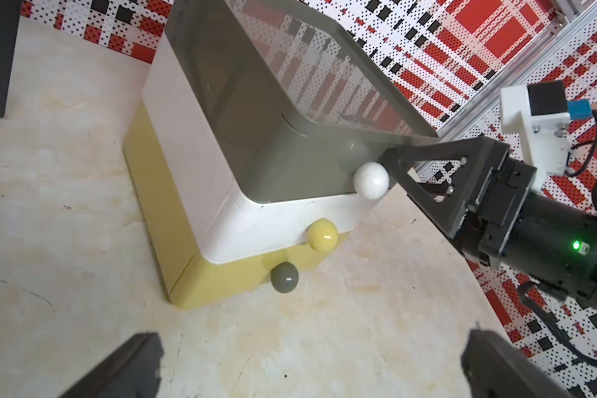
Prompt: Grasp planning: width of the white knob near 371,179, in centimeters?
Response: ~2.8 cm.

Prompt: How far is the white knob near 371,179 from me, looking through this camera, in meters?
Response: ~0.259 m.

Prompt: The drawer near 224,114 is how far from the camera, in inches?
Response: ~9.3 in.

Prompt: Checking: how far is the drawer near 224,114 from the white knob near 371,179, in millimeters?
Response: ~119 mm.

